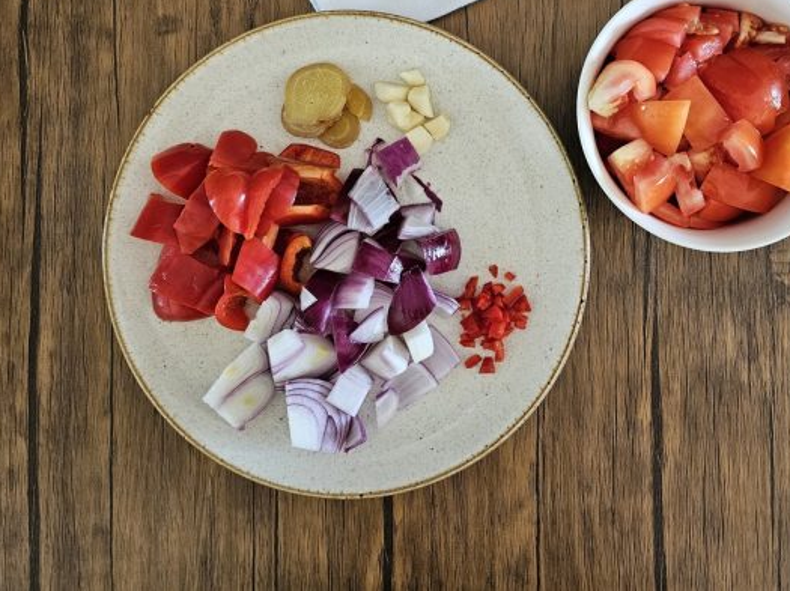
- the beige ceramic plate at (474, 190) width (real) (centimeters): 26.9
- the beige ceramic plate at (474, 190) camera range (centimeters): 76.1
